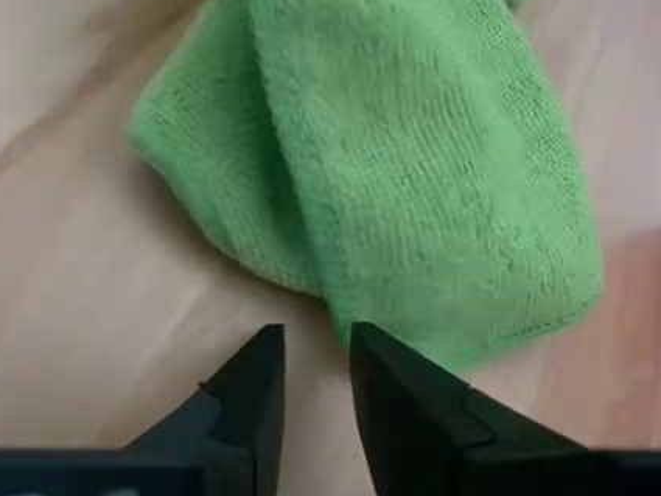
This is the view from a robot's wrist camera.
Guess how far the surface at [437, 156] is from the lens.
11.5 centimetres
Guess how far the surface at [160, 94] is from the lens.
9.7 centimetres
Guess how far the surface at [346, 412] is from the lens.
11.7 centimetres
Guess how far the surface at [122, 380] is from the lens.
9.5 centimetres
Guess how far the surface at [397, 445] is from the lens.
7.8 centimetres
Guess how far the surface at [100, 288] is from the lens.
9.6 centimetres
